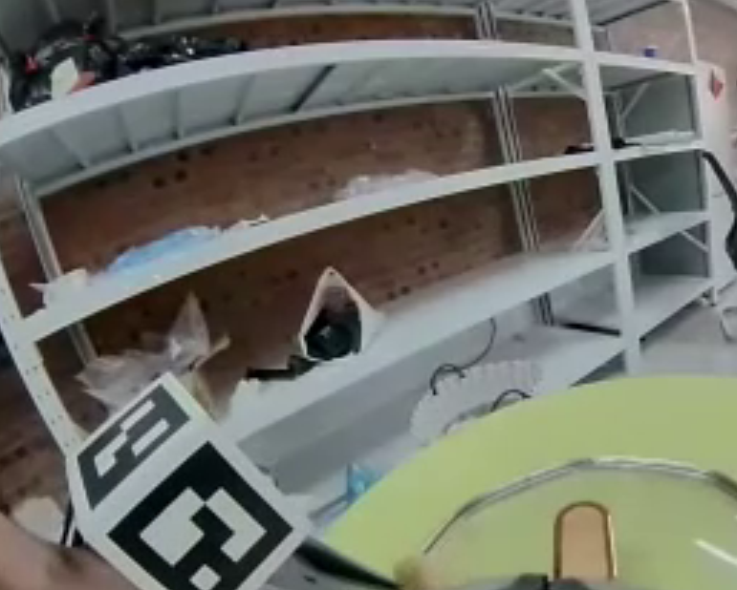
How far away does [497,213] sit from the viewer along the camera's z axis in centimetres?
222.8

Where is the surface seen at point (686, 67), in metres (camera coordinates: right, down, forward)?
(1.580, -1.336, 1.833)

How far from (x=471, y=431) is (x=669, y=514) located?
0.256 metres

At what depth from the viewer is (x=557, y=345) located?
1984 millimetres

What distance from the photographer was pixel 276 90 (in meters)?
1.432

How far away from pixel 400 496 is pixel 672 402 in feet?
1.024

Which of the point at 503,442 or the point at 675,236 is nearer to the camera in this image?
the point at 503,442

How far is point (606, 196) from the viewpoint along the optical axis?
1.653 m

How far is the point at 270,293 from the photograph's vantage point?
6.097 ft

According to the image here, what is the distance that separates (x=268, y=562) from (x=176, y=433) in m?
0.062

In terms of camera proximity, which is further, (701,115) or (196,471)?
(701,115)

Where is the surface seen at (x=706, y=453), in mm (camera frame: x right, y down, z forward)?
(290, 139, 285)

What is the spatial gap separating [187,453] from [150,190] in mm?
1734

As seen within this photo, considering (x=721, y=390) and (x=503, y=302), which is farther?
(x=503, y=302)

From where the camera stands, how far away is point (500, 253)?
7.358 ft

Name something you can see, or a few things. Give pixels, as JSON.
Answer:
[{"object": "lid", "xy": [623, 519]}]

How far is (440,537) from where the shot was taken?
0.331m

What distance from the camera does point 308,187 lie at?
6.151 ft
